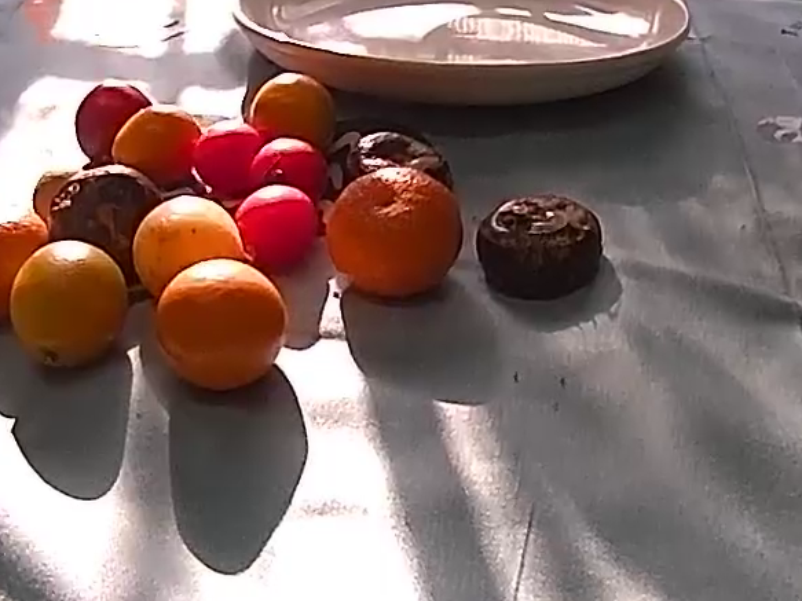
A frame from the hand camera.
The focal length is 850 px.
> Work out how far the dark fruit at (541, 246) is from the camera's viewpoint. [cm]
27.2
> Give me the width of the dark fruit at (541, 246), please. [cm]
4.2
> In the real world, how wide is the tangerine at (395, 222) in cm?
4.5
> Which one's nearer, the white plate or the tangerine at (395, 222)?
tangerine
